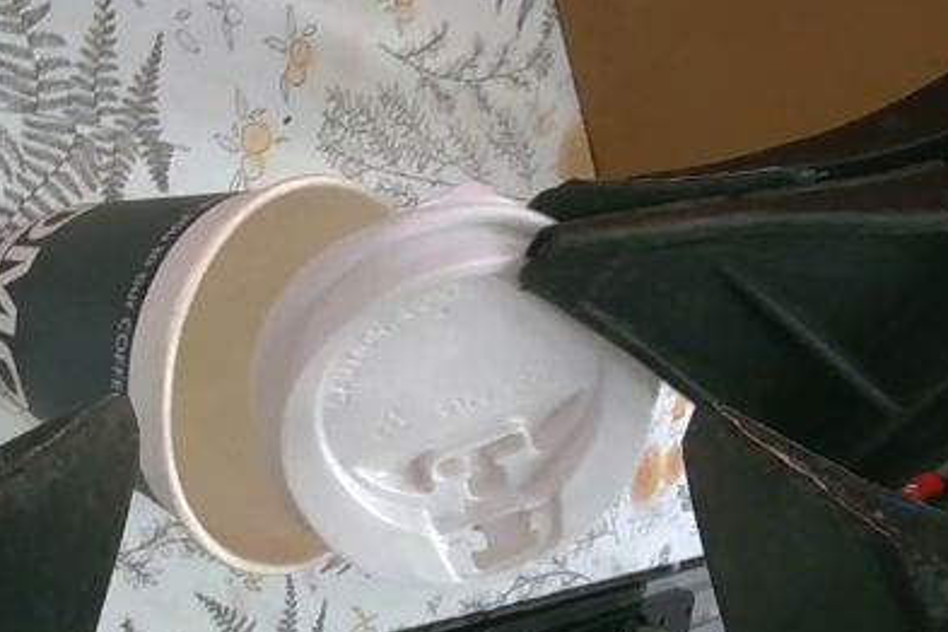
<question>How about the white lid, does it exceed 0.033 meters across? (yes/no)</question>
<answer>yes</answer>
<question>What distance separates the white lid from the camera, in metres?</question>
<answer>0.19 meters</answer>
